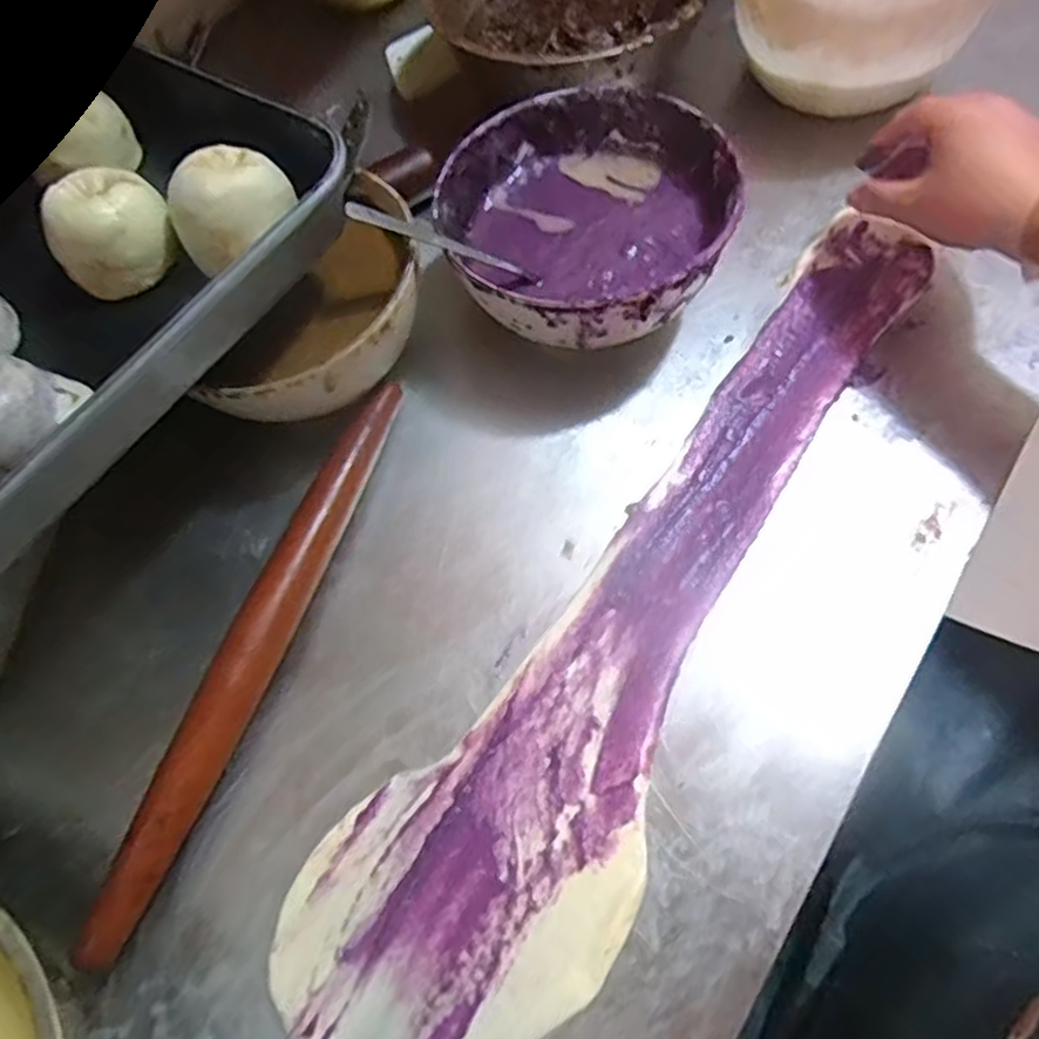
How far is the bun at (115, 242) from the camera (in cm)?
40.7
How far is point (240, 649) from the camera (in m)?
0.39
